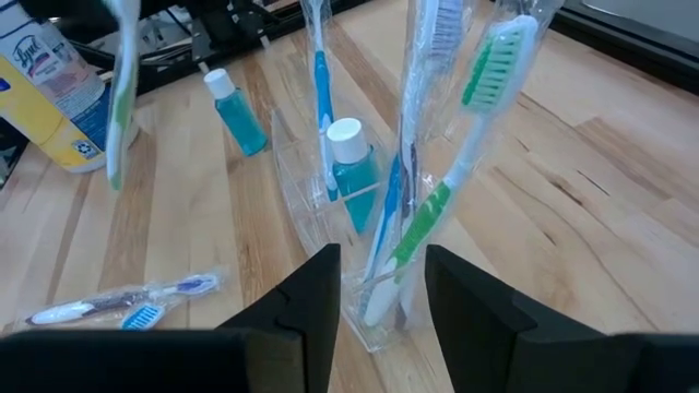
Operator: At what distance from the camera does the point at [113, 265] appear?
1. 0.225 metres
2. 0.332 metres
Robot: 2. 0.332 metres
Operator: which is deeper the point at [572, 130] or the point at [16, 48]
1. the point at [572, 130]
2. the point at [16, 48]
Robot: 2. the point at [16, 48]
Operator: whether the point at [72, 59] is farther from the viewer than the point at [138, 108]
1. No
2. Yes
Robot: 1. No
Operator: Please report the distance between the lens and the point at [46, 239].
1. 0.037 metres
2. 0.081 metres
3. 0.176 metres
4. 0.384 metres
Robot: 4. 0.384 metres
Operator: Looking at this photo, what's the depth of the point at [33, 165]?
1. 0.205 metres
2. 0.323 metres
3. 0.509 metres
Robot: 3. 0.509 metres
